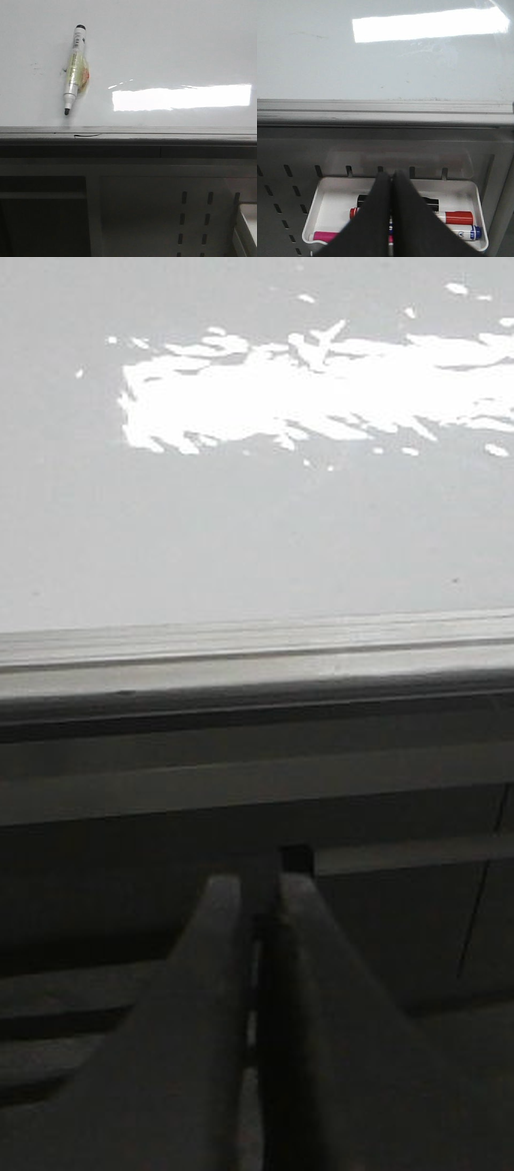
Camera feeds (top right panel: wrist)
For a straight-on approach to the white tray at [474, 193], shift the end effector 10.2 centimeters right and 13.3 centimeters down.
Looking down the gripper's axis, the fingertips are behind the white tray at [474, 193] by 18.1 centimeters.
